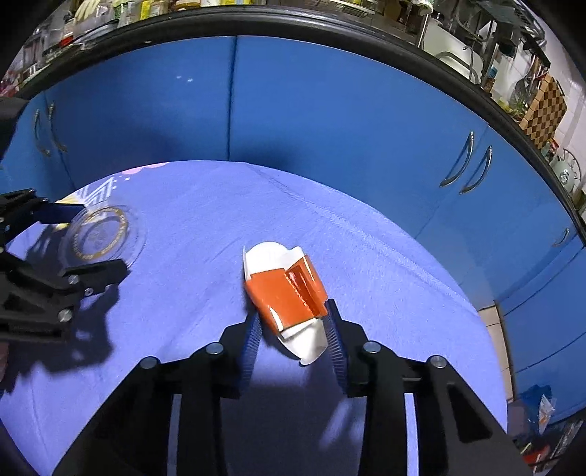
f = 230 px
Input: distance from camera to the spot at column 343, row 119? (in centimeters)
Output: Its depth is about 25.0 centimeters.
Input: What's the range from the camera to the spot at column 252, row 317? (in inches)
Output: I'd say 4.1 inches.
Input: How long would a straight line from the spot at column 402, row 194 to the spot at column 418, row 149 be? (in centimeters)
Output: Around 9.0 centimeters.
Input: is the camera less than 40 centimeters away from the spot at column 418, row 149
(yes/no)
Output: Yes.
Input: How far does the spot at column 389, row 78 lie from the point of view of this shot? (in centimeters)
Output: Roughly 19.6 centimeters.
